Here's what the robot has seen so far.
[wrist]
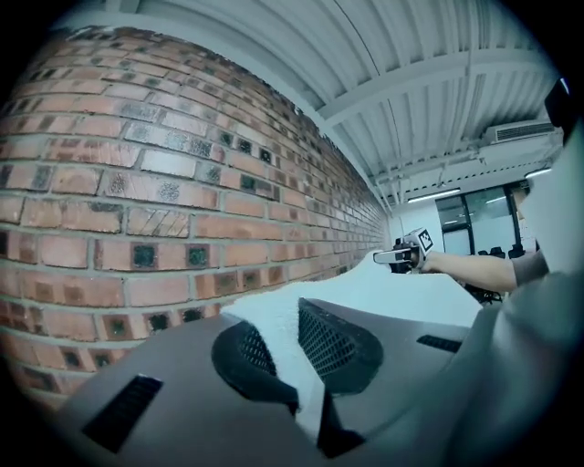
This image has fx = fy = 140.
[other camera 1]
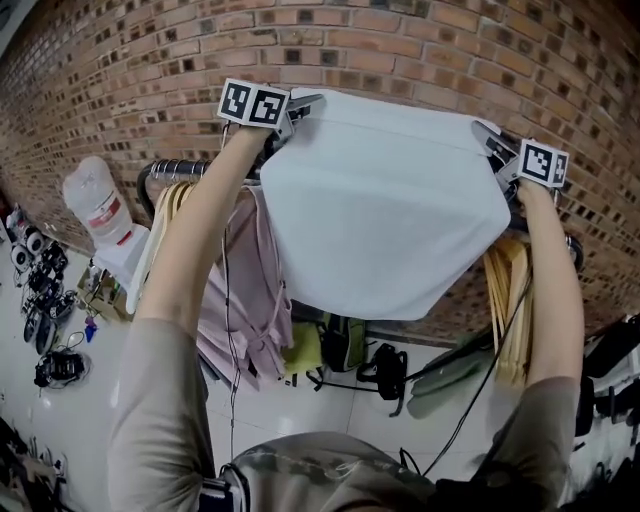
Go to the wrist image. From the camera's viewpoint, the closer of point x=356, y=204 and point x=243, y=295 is point x=243, y=295.
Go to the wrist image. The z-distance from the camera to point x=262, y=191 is 14.8 inches.
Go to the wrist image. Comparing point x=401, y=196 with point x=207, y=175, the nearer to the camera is point x=207, y=175.
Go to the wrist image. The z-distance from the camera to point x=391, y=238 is 125.4 inches.
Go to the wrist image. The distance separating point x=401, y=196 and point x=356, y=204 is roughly 98.8 inches.
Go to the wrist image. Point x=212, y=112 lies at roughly 11.0 inches from the camera.
